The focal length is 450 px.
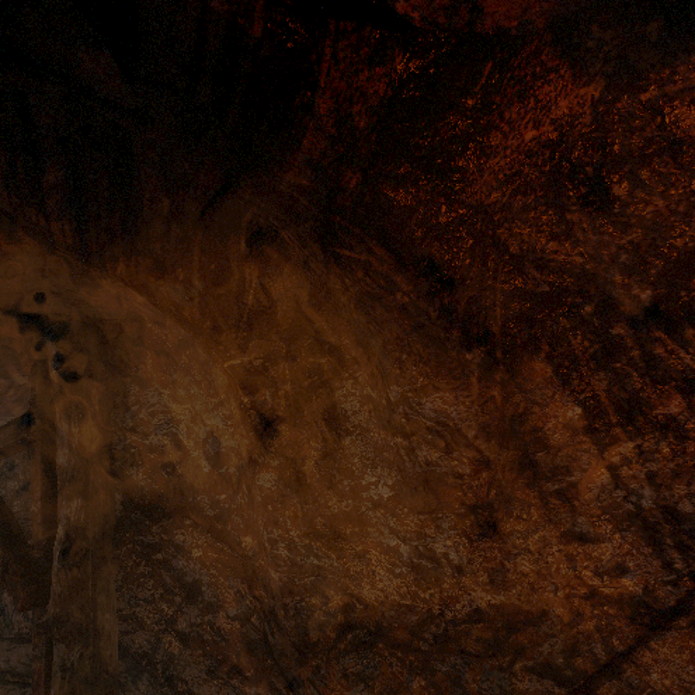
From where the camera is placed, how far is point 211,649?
10.1 ft

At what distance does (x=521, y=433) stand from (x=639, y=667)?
103 cm

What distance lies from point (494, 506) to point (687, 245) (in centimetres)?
134

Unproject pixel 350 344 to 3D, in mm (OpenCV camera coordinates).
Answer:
(14, -13, 2429)

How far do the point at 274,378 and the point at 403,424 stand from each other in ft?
2.44

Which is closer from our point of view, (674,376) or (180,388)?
(674,376)

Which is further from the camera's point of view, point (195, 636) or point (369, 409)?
point (195, 636)

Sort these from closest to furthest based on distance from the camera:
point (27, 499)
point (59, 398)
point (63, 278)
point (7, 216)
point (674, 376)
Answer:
point (674, 376)
point (7, 216)
point (63, 278)
point (59, 398)
point (27, 499)

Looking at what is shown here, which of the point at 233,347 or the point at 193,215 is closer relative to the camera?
the point at 193,215

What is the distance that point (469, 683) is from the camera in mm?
1987

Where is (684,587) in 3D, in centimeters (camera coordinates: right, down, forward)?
(135, 96, 179)

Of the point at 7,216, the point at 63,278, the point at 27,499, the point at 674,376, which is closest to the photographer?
the point at 674,376

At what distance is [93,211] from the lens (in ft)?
6.40

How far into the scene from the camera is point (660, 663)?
180cm

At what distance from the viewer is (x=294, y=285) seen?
2402mm

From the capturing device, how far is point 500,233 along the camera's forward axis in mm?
1984

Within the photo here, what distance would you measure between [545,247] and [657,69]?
738 millimetres

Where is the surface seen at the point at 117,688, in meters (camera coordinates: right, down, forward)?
(-1.42, 2.10, 2.71)

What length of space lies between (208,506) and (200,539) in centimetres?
25

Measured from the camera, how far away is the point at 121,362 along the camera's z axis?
355 centimetres

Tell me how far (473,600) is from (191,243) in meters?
2.12

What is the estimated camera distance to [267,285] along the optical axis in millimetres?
2382

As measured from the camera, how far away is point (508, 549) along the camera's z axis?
1976 mm
